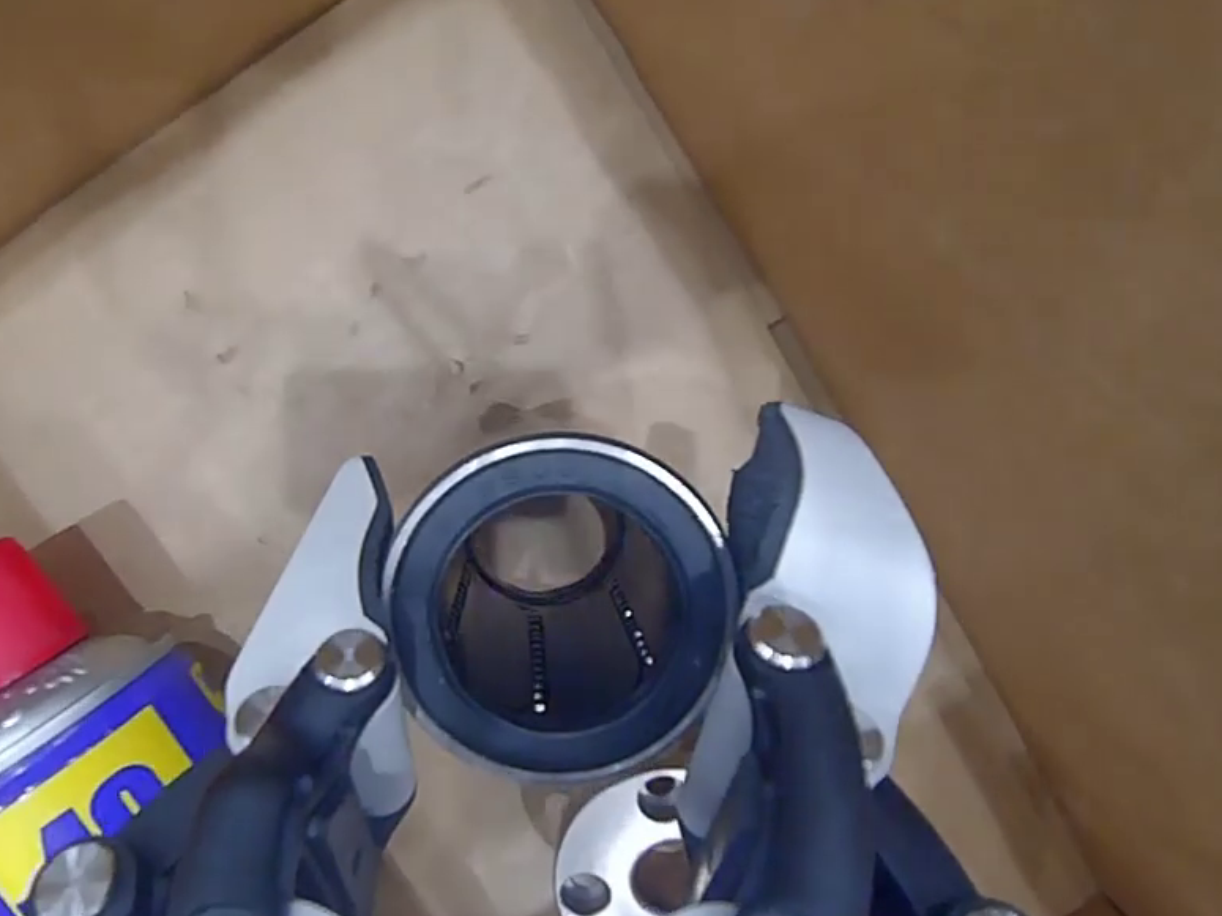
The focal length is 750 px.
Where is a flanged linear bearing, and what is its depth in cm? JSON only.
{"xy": [565, 724], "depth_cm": 10.5}
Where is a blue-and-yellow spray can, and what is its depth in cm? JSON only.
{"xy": [51, 755], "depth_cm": 12.9}
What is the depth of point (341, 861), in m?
0.079
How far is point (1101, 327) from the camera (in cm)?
7.6
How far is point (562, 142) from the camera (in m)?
0.165
